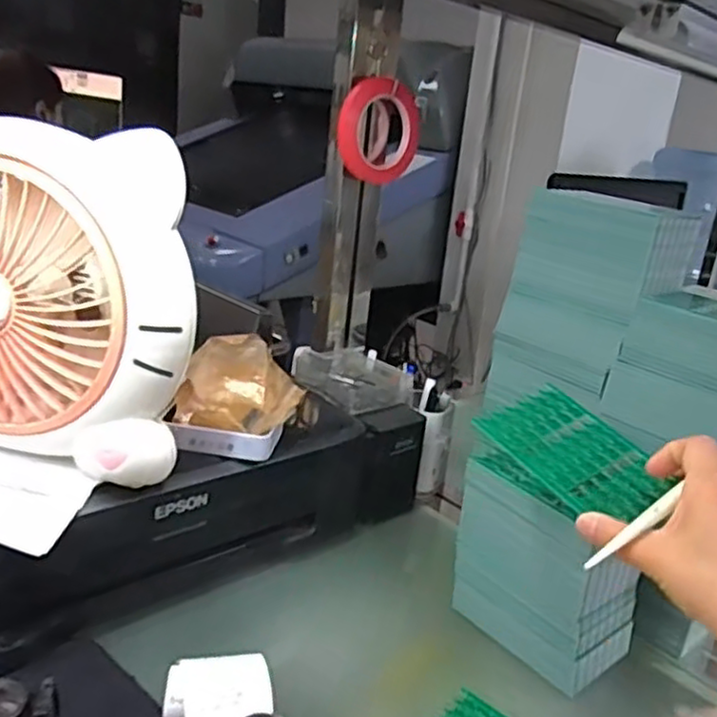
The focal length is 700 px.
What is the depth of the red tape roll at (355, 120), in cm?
80.4
